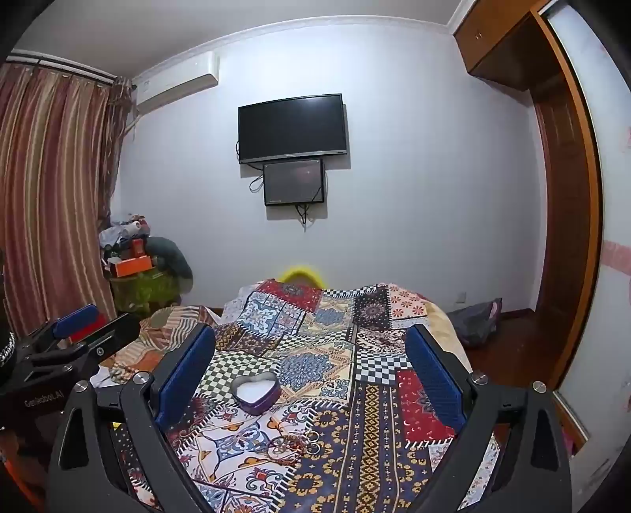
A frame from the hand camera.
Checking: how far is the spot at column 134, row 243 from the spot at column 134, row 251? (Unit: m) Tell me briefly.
Just about 0.06 m.

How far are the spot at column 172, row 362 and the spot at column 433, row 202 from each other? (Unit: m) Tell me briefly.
Estimated: 1.73 m.

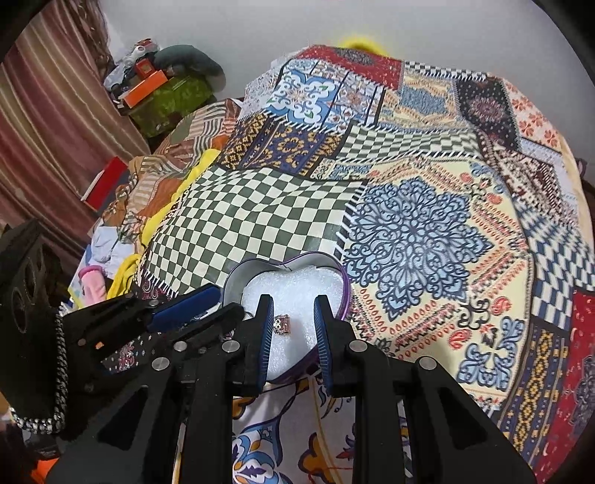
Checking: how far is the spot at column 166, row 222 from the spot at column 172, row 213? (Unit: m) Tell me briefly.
Just about 0.03 m.

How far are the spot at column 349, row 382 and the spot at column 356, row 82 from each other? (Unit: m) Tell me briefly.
Estimated: 0.50 m.

